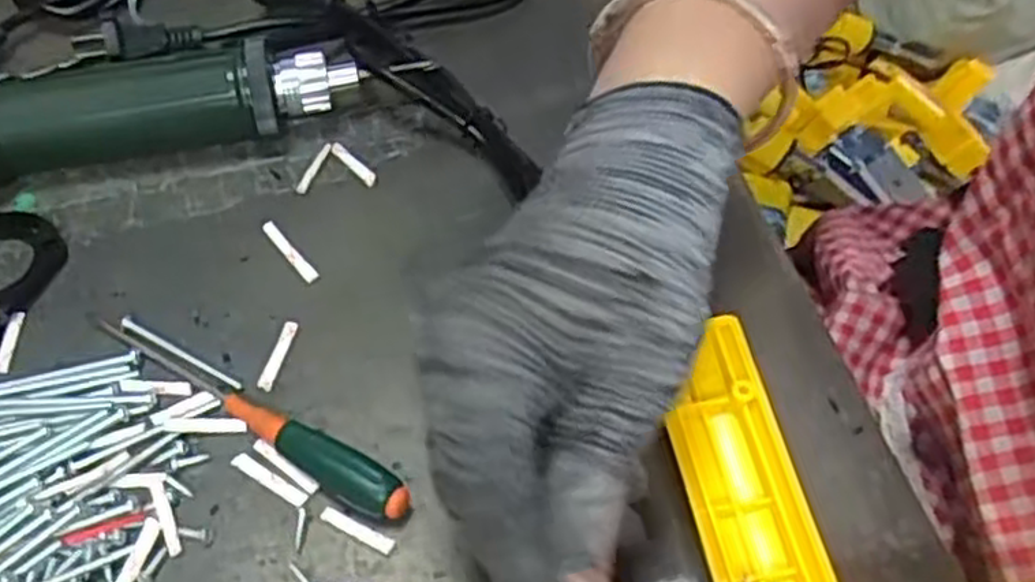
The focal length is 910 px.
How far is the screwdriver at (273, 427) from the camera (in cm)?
33.1
